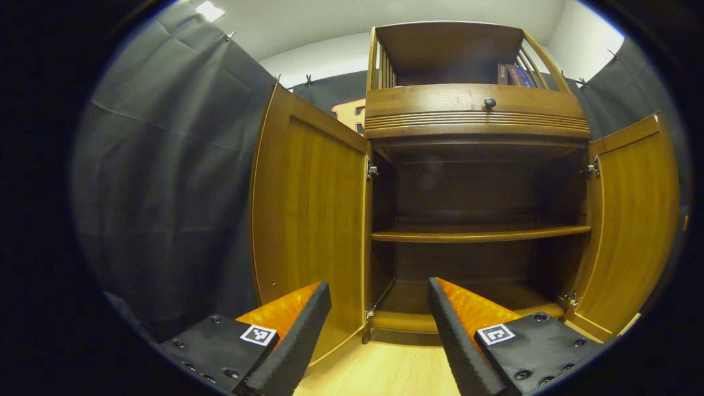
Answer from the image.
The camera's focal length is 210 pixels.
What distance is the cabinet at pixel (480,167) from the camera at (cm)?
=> Somewhere near 61.1 cm.
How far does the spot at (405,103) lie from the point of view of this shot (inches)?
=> The depth is 16.6 in.
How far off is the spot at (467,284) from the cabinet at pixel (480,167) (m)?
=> Somewhere around 0.500 m.
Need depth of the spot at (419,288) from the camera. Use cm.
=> 64.6 cm from the camera.
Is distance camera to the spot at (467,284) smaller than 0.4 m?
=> no
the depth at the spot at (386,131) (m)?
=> Looks like 0.429 m.
